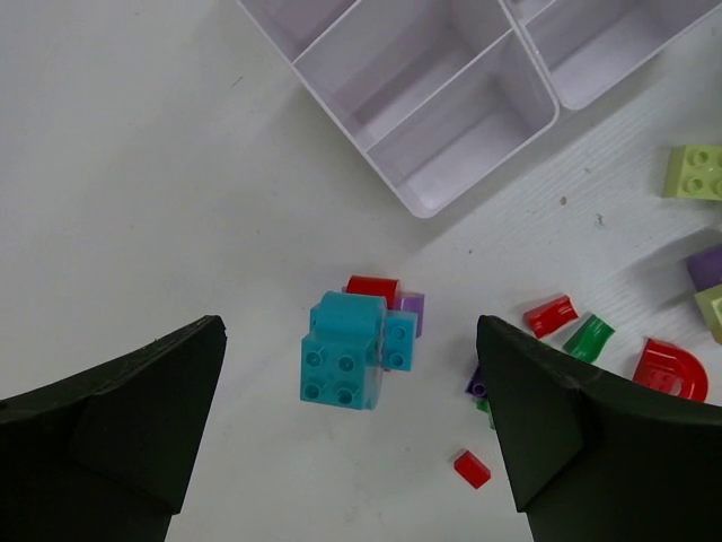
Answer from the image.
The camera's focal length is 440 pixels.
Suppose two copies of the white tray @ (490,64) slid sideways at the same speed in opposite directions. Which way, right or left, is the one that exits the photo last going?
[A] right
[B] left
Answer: B
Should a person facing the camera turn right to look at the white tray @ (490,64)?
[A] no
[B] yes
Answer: A
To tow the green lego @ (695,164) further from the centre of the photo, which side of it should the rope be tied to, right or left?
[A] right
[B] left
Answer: A
